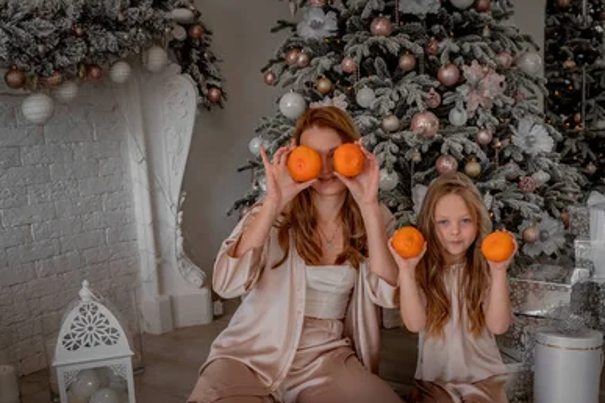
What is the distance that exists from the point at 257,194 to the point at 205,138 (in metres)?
0.71

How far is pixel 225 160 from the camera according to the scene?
495 centimetres

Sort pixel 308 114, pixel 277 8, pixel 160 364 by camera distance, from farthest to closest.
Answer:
pixel 277 8 → pixel 160 364 → pixel 308 114

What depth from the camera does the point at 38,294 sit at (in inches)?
150

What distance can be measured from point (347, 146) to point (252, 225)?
17.0 inches

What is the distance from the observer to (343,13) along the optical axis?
4.09m

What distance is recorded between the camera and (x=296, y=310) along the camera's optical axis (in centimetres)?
269

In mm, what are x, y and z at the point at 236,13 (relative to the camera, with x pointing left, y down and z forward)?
(425, -1237, 4959)

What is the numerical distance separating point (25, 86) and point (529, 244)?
2.68 metres

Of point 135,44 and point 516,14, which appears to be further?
point 516,14

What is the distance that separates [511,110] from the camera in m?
3.97

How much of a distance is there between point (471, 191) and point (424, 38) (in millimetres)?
1614

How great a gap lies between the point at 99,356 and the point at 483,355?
1435 mm

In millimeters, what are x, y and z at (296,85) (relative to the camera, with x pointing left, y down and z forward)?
(30, -642, 4111)

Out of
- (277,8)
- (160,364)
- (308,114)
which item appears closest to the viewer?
(308,114)

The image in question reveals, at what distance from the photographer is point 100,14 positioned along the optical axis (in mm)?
3604

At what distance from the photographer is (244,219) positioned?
2.62m

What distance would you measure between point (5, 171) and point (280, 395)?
5.96ft

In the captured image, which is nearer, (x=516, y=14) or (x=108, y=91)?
(x=108, y=91)

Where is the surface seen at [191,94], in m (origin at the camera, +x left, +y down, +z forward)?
(0.62, -0.60, 4.23)

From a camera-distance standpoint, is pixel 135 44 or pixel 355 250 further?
pixel 135 44

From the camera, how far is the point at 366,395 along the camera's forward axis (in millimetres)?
2528

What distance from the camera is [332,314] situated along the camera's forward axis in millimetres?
2784
